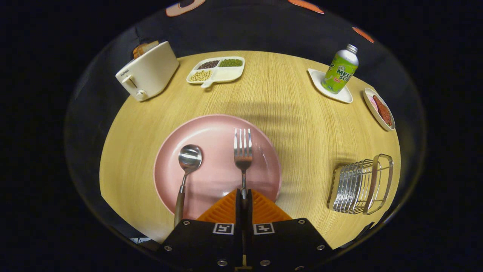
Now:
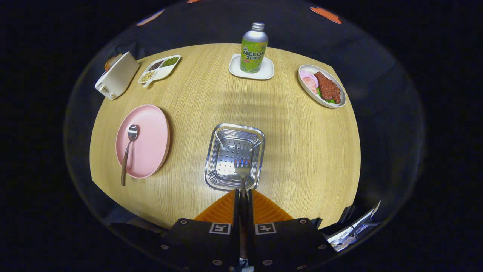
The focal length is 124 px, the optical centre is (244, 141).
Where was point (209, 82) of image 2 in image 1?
[302, 98]
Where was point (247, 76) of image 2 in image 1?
[333, 96]
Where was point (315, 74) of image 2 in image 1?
[373, 98]
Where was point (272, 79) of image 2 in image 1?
[352, 103]
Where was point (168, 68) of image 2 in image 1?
[233, 69]
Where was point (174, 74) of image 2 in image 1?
[244, 79]
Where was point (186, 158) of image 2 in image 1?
[294, 196]
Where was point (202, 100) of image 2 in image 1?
[303, 120]
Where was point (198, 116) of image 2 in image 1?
[304, 140]
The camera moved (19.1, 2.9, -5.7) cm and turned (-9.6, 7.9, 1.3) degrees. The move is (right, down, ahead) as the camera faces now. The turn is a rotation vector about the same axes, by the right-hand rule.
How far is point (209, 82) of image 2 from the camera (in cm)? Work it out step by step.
Match in image 1: (302, 98)
Lens distortion: too large to triangulate
Estimated depth ≈ 29.8 cm
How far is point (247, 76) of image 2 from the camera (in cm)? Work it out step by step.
Match in image 1: (333, 96)
Lens distortion: too large to triangulate
Estimated depth ≈ 30.1 cm
